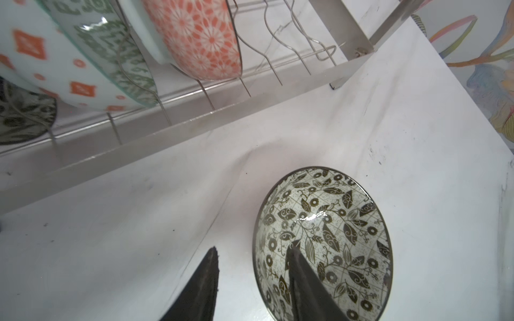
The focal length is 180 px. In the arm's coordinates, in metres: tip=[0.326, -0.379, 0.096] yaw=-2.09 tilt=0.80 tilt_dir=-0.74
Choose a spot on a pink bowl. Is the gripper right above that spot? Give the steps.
Pink bowl: pixel (195, 27)
Where the gripper would land: (232, 240)
Gap right in the image ≈ -0.038 m
Gap up in the image ≈ 0.120 m
Image right, in the arm's axes = (cos(yaw), sin(yaw)) = (cos(-2.09), sin(-2.09)) = (-0.496, -0.868)
Image up, in the arm's axes = (-sin(yaw), cos(yaw)) = (0.868, -0.496)
Move = gap right × image right + gap up × image up = -0.038 × (-0.496, -0.868) + 0.120 × (0.868, -0.496) = (0.123, -0.027) m
New position = tip + move = (0.326, -0.379) + (0.123, -0.027) = (0.449, -0.406) m
Distance to move = √(0.123² + (-0.027)²) = 0.126 m
Lined up (within 0.02 m)? 0.126 ≥ 0.02, so no
